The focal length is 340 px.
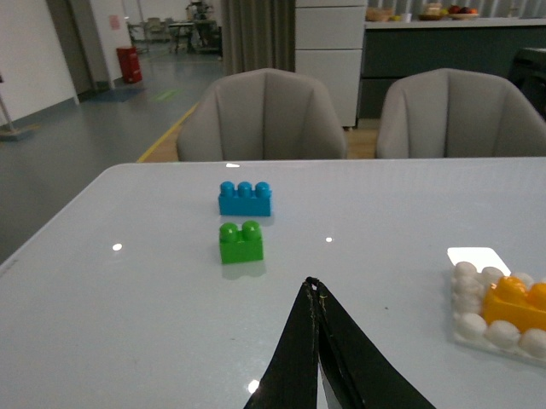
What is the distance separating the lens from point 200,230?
23.52 inches

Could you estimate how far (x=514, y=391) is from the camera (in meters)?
0.333

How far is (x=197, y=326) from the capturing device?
41.5 cm

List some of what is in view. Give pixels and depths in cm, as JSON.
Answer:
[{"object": "block", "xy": [519, 304], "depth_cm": 36.6}]

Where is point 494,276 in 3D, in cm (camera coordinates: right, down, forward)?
(28.1, 8.5, 42.9)

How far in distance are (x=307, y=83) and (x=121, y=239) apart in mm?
698

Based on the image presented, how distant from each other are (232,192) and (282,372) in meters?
0.553

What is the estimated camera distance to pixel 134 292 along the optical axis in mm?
472

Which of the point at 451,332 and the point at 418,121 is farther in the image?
the point at 418,121

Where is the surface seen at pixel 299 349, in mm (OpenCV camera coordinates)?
(6, 29, 71)

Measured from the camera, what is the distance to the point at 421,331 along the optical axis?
399 millimetres

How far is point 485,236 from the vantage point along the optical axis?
1.836 ft

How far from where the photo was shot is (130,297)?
46.4 centimetres

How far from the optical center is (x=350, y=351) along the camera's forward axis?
0.232 ft

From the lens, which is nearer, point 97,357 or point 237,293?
point 97,357

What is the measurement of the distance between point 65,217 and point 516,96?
1206 mm

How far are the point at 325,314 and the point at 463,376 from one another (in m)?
0.356

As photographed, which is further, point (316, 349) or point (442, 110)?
point (442, 110)
